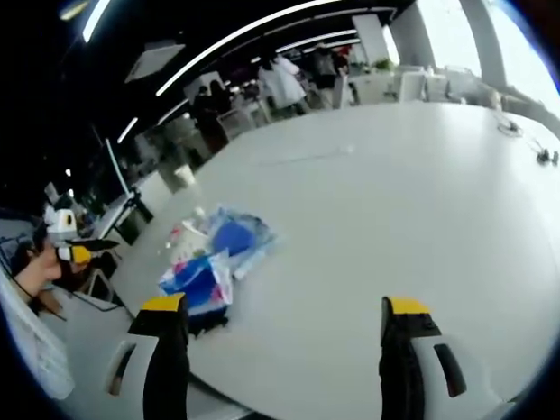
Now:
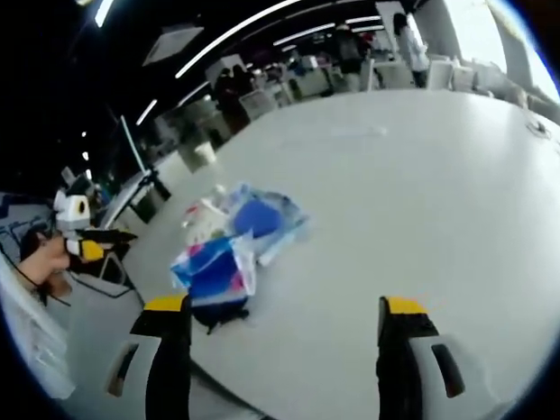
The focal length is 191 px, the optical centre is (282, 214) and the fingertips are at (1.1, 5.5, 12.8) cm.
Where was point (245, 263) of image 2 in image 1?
[223, 277]
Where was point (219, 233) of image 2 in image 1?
[200, 253]
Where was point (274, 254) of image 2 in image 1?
[248, 269]
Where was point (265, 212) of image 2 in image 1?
[240, 232]
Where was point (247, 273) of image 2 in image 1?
[224, 286]
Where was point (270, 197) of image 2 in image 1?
[244, 219]
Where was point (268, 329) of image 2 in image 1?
[248, 336]
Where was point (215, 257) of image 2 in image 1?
[196, 273]
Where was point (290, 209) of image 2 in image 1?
[261, 228]
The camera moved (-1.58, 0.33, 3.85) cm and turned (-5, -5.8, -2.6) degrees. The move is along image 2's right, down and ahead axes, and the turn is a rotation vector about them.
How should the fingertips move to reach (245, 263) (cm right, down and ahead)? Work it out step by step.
Match in image 1: (223, 277)
Lens distortion: small
Corrected for the turn = (223, 277) rotated by (5, 5.8, 2.6) degrees = (242, 255)
Shift in y = 255 - 263 = -8 px, too small to triangulate
Depth ≈ 22.2 cm
Right of the camera ≈ -4.4 cm
Down from the camera ≈ 5.9 cm
From the fingertips = (right, down, depth) - fingertips = (-4.4, 5.9, 22.2) - (1.1, 5.5, 12.8) = (-5.5, 0.4, 9.4) cm
Between the fingers? no
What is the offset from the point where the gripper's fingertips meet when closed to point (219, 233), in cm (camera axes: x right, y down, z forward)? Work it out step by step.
Match in image 1: (200, 253)
Lens distortion: small
Corrected for the turn = (200, 253) rotated by (5, 5.8, 2.6) degrees = (222, 232)
Shift in x = 222 - 219 = 3 px, too small to triangulate
Depth ≈ 33.5 cm
Right of the camera ≈ -11.4 cm
Down from the camera ≈ 3.6 cm
From the fingertips = (right, down, depth) - fingertips = (-11.4, 3.6, 33.5) - (1.1, 5.5, 12.8) = (-12.5, -1.9, 20.7) cm
Between the fingers? no
